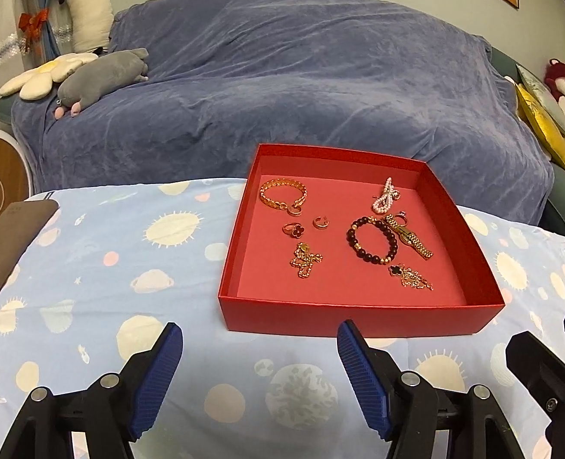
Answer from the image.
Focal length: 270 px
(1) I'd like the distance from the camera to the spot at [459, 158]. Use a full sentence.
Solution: The spot at [459, 158] appears at a camera distance of 700 mm.
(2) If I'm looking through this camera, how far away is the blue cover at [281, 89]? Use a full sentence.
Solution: The distance between the lens and the blue cover at [281, 89] is 733 mm.
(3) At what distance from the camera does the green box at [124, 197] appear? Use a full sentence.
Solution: This image doesn't seem to have a green box in it.
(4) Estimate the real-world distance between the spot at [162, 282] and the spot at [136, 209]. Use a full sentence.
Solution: The vector from the spot at [162, 282] to the spot at [136, 209] has a length of 131 mm.
